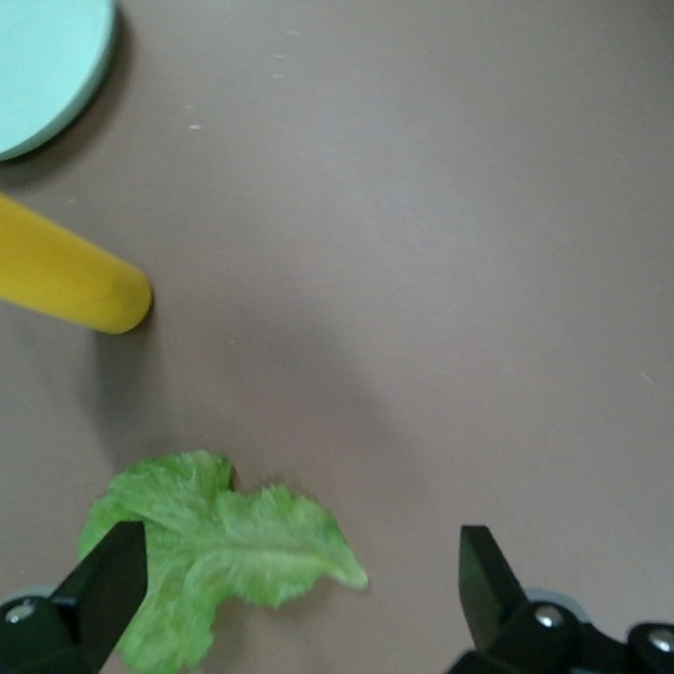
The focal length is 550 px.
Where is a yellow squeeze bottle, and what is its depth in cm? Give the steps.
Position in the image: (24, 259)
Edges: (1, 300), (30, 209)
Span in the image = sqrt((30 - 1)**2 + (300 - 209)**2) = 96 px
Real span ~ 4.7 cm
Depth = focal length * real span / span in the image = 550 * 4.7 / 96 = 26.9 cm
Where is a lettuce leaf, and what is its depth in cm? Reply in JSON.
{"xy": [221, 555], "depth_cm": 29.1}
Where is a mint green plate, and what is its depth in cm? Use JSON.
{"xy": [4, 72], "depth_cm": 43.8}
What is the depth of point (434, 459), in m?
0.293
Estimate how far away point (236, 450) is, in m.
0.322
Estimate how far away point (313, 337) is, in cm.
32.5
